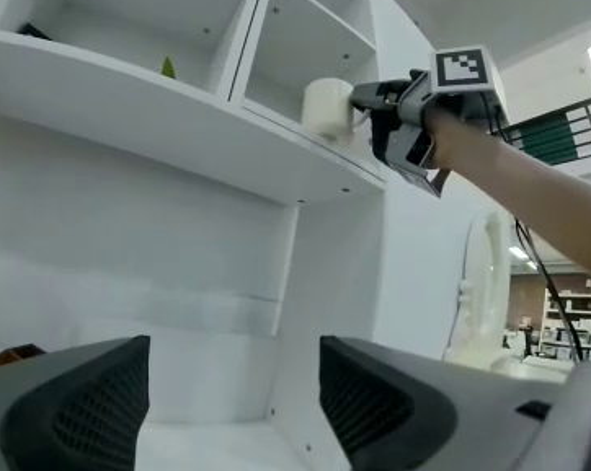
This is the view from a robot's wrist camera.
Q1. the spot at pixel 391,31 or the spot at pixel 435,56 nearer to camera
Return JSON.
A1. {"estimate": "spot at pixel 435,56"}

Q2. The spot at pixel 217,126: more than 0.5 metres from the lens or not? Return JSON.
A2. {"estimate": false}

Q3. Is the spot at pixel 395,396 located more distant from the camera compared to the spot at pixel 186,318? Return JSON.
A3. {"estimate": false}

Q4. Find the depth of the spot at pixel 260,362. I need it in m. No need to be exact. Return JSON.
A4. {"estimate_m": 0.50}

